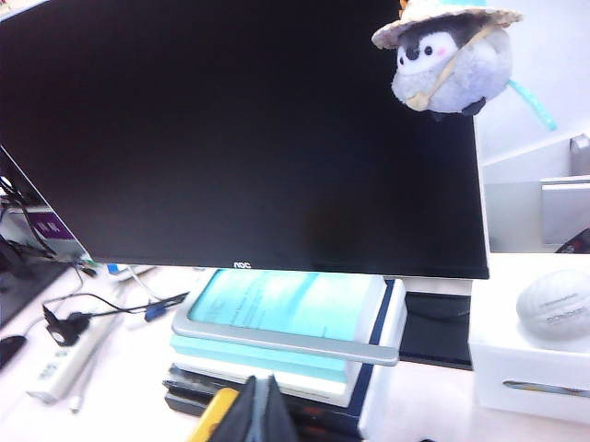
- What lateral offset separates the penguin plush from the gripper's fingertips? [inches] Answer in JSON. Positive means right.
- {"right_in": 3.2}
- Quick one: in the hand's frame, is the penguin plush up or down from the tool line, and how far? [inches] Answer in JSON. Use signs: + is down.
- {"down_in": -1.6}
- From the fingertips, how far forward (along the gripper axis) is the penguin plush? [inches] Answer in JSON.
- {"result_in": 6.1}
